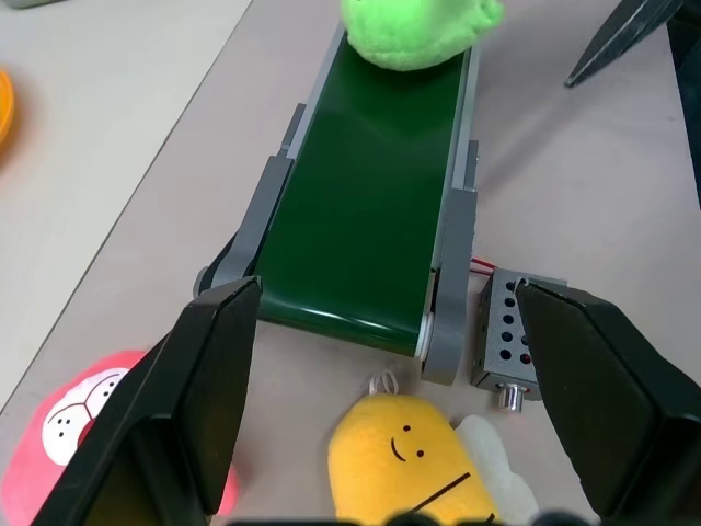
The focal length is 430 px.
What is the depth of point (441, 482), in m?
0.172
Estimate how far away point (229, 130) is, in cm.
33.3
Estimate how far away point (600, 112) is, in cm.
32.7
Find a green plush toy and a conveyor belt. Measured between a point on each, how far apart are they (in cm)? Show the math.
Green plush toy: pixel (400, 35), depth ≈ 23.0 cm
Conveyor belt: pixel (344, 263), depth ≈ 19.8 cm
Gap in the image plane ≈ 12.7 cm
Depth gap = 23.0 − 19.8 = 3.2 cm
Total distance = √(gap in the image plane² + depth gap²) = √(12.7² + 3.2²) = 13.1 cm
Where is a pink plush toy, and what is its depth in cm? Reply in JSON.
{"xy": [64, 416], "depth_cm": 18.2}
